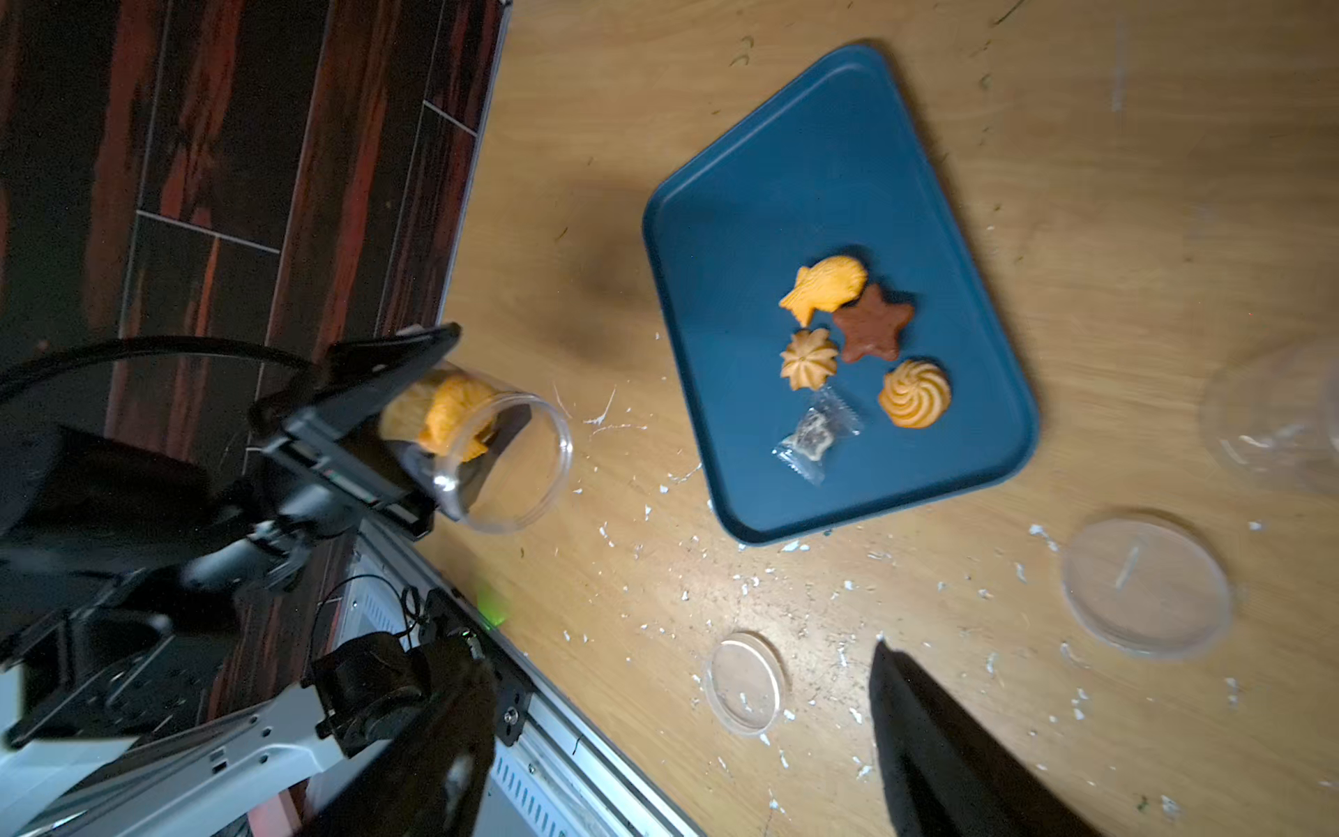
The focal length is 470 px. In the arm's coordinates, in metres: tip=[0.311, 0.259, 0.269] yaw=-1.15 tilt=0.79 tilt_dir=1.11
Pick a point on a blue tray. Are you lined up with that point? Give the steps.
Blue tray: pixel (816, 181)
Where the gripper would land if lowered straight down: (891, 538)
Offset right in the image ≈ -0.041 m
Offset up in the image ≈ 0.244 m
Image right, in the arm's axes = (cos(yaw), sin(yaw)) = (cos(-1.15), sin(-1.15)) = (0.408, -0.913)
Image up, in the arm's axes = (-sin(yaw), cos(yaw)) = (0.913, 0.408)
Move = offset right × image right + offset up × image up = -0.041 × (0.408, -0.913) + 0.244 × (0.913, 0.408) = (0.206, 0.137) m
Target = tip + move = (0.311, 0.259) + (0.206, 0.137) = (0.517, 0.396) m
Length of the move = √(0.206² + 0.137²) = 0.247 m
Lined up (within 0.02 m)? 0.247 ≥ 0.02, so no
